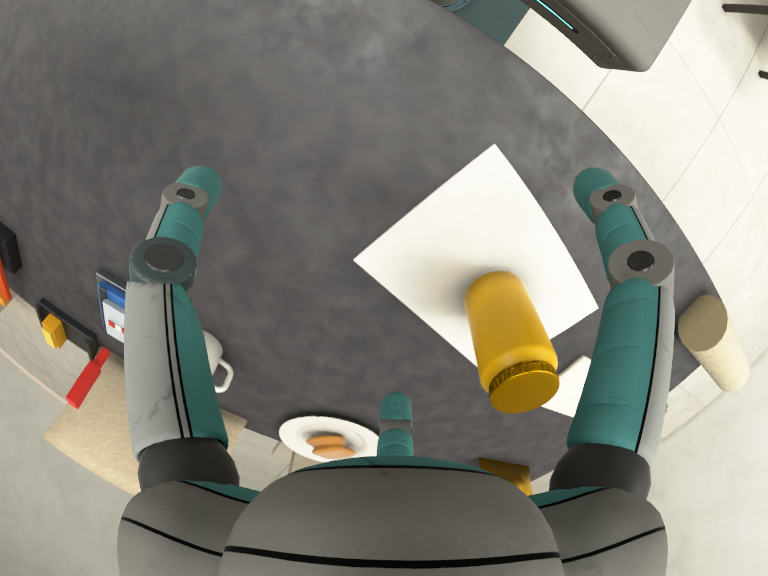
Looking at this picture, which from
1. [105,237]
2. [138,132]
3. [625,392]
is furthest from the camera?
[105,237]

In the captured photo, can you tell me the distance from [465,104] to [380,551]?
0.391 m

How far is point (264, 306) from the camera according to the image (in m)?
0.514

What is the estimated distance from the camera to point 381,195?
398 millimetres

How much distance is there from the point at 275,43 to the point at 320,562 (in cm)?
41.5

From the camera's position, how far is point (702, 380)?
1.848 metres

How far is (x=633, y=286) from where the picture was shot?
71mm

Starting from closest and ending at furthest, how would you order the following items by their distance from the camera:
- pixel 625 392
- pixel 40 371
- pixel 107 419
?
pixel 625 392, pixel 107 419, pixel 40 371

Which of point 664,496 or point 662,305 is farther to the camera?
point 664,496

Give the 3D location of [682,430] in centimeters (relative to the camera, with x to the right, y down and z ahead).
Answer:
(317.7, 151.7, 227.4)

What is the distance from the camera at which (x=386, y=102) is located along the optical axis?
12.98 inches

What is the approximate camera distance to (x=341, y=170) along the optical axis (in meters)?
0.380

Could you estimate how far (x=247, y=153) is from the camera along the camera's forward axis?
36.7 cm

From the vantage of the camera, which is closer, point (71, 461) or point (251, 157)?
point (251, 157)

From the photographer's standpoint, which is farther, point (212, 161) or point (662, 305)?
point (212, 161)

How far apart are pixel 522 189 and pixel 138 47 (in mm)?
543

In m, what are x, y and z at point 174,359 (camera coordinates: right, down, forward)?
(-0.048, 0.016, 0.064)

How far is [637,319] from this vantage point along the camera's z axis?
6.4 centimetres

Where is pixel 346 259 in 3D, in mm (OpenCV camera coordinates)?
(-52, -39, 455)

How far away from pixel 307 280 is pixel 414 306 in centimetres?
16.4

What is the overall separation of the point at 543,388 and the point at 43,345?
3.988 meters

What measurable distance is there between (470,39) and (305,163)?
24.2cm

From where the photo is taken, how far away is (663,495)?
6.854 ft
